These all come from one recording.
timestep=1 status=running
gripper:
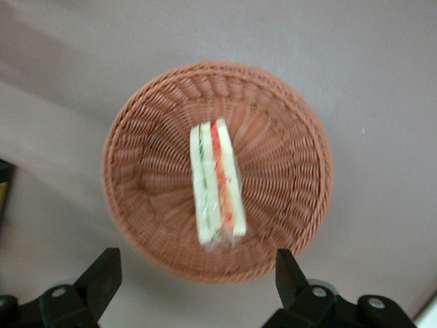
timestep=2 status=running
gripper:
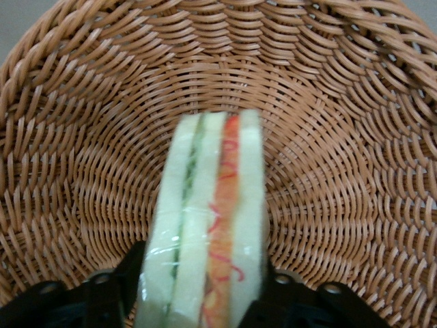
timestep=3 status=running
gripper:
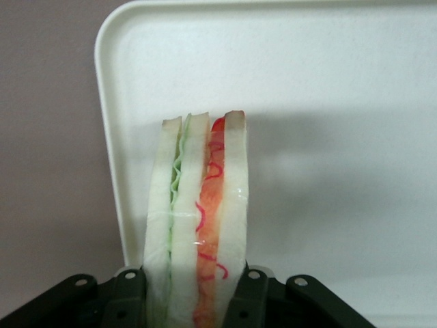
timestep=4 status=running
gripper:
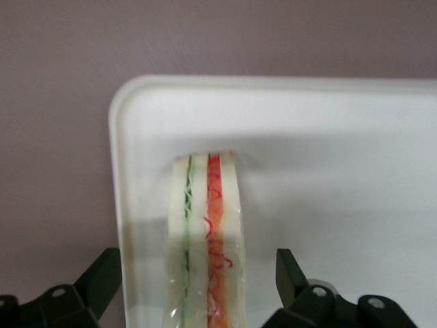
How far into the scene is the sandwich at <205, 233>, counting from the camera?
Roughly 17 centimetres

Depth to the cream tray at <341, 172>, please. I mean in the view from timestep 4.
Roughly 23 centimetres

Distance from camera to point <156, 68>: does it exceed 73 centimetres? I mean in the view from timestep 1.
No

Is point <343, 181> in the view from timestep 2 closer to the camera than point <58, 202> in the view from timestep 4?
Yes

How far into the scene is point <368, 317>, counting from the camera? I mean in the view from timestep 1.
Roughly 9 centimetres

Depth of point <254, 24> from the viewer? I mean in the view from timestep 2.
Roughly 14 centimetres

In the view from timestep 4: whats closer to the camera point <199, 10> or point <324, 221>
Point <199, 10>

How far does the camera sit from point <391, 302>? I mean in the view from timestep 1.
Roughly 10 centimetres

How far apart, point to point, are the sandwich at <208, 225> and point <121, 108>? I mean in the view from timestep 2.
Roughly 10 centimetres

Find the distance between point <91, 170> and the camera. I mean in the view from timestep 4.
Roughly 22 centimetres

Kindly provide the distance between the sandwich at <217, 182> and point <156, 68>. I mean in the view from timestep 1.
Roughly 18 centimetres

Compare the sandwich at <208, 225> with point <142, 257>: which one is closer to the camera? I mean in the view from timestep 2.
The sandwich at <208, 225>

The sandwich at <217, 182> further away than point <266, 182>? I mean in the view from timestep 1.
No

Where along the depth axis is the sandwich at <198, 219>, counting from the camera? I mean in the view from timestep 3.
Roughly 12 centimetres

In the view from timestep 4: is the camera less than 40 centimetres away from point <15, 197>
Yes

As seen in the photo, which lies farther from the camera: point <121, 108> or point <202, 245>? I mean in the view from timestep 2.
Point <121, 108>

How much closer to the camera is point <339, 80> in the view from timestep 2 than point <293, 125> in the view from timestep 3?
3 centimetres

